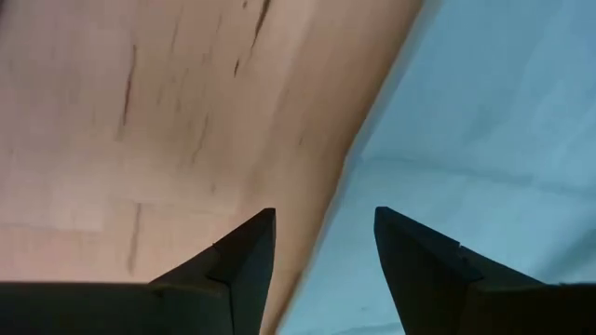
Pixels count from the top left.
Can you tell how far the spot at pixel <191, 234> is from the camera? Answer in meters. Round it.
From the viewpoint of this photo, the spot at pixel <191, 234> is 0.11 m away.

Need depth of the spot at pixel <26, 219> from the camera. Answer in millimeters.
From the lens, the spot at pixel <26, 219> is about 92 mm away.

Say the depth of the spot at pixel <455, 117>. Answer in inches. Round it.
The z-distance from the camera to the spot at pixel <455, 117> is 5 in.

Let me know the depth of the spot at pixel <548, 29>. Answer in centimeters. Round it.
The range from the camera to the spot at pixel <548, 29> is 11 cm.

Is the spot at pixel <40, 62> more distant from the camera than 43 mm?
yep

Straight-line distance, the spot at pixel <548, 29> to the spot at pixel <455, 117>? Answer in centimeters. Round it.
distance from the spot at pixel <548, 29> to the spot at pixel <455, 117> is roughly 4 cm

